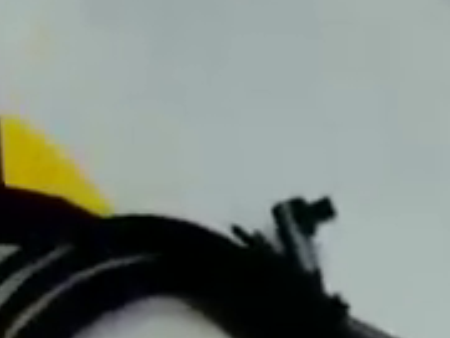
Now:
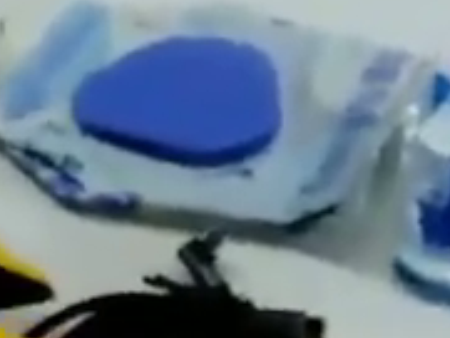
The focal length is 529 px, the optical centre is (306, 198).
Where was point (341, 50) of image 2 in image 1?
out of view
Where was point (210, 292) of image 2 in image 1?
moved
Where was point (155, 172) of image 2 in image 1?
out of view
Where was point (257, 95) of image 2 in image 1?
out of view
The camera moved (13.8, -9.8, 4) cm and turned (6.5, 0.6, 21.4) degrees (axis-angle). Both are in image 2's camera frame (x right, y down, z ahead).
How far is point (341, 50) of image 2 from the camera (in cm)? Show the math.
Match in image 1: out of view, so can't triangulate
Depth by eye ≈ 23.3 cm
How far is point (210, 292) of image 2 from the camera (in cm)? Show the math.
Match in image 1: it moved, so can't triangulate
Depth by eye ≈ 16.0 cm
